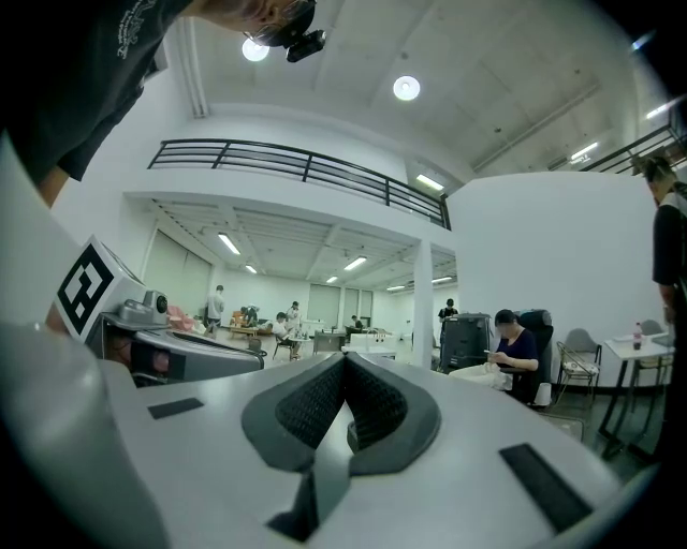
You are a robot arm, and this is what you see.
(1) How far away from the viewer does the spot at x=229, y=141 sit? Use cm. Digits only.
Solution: 192.1
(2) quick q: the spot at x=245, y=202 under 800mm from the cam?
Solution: Nope
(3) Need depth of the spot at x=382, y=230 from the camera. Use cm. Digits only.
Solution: 241.7
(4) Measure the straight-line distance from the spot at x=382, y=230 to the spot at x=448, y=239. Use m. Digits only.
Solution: 1.476
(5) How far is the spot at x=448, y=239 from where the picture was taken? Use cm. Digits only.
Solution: 280.6
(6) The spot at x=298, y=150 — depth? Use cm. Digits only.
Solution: 229.9
